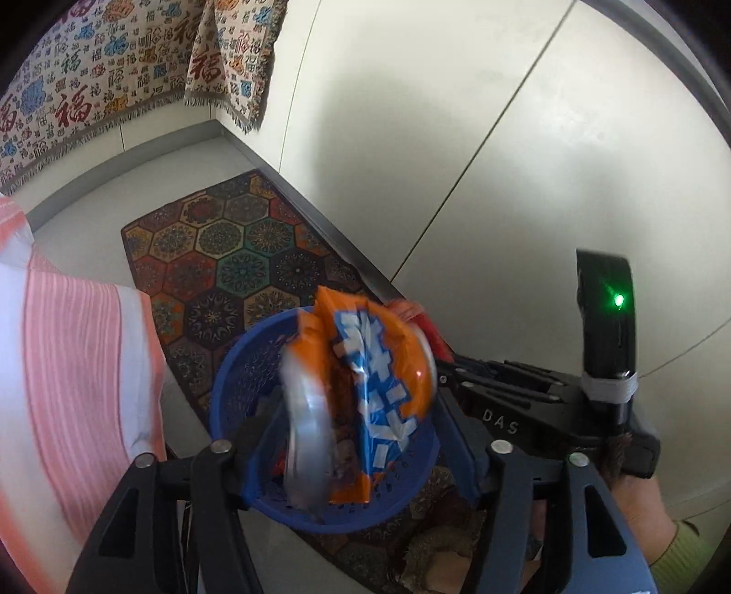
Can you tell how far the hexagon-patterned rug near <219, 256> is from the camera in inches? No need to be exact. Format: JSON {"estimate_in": 23}
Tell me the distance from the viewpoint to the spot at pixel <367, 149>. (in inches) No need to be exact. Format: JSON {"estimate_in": 16}
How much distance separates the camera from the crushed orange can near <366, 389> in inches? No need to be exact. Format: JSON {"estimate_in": 4}
